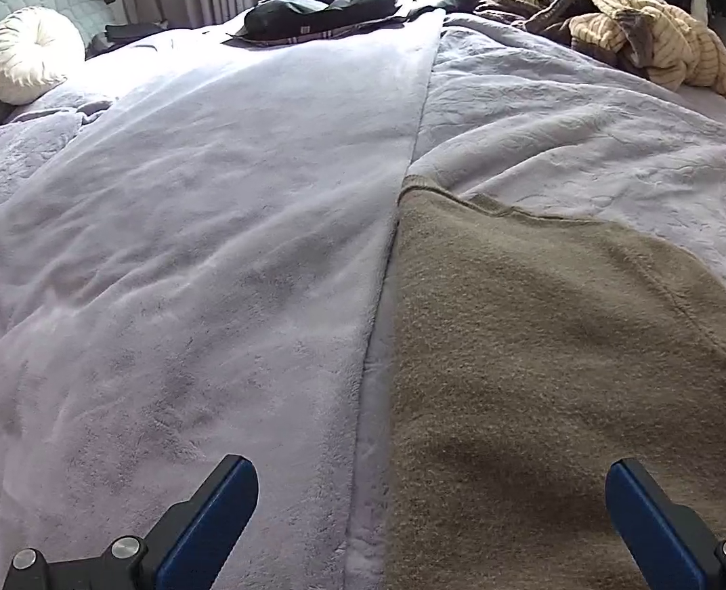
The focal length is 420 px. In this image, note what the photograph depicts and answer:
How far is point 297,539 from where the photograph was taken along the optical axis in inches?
6.53

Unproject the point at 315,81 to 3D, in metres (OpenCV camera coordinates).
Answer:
(-0.078, -0.306, 0.547)

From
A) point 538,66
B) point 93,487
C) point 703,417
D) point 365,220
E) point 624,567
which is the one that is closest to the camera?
point 624,567

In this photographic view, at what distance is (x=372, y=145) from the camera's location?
43.1 centimetres

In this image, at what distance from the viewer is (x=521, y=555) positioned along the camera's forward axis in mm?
130

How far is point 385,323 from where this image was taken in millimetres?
266

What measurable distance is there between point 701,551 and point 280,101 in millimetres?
572

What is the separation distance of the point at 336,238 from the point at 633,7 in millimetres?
816

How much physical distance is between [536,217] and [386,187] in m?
0.133

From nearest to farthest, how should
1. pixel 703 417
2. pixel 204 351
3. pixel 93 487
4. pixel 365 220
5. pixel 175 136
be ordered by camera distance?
pixel 703 417 < pixel 93 487 < pixel 204 351 < pixel 365 220 < pixel 175 136

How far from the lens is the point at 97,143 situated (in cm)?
46.7

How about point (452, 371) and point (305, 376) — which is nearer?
point (452, 371)

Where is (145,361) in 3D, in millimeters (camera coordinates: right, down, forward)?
(-139, 38, 238)

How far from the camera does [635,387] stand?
167 millimetres

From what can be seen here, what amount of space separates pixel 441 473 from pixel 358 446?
0.066 metres

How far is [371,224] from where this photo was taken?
13.06 inches

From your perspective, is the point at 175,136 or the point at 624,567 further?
the point at 175,136

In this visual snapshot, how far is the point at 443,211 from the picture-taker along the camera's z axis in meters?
0.280

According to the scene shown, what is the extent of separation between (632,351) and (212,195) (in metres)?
0.360

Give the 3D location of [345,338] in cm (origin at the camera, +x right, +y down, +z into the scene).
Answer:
(-1.1, 2.6, 25.5)

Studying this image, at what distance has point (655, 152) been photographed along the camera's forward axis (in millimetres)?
413

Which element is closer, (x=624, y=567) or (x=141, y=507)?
(x=624, y=567)

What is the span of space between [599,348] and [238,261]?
246 millimetres
